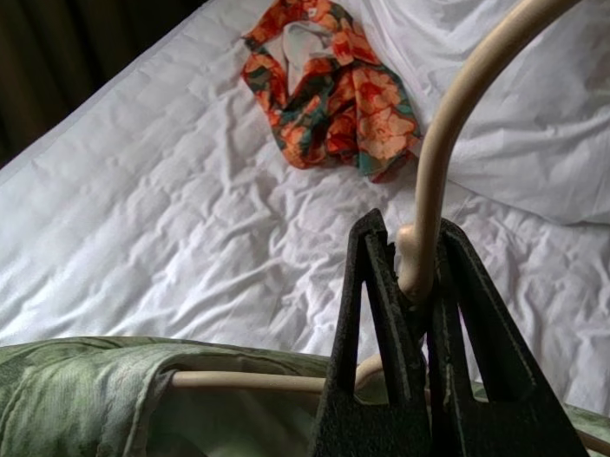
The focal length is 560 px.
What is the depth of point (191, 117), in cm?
100.6
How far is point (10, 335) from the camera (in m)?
0.76
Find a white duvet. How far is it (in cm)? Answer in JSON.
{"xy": [150, 229], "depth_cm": 87.9}
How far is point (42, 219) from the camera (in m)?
0.86
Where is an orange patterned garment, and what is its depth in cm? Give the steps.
Location: (331, 96)
Endpoints: (273, 133), (375, 56)
Apparent size = sqrt((375 - 273)^2 + (133 - 56)^2) = 128 px
Physical size ≈ 22.5 cm
Distance from the camera = focal length * physical size / apparent size = 560 * 22.5 / 128 = 98.4 cm
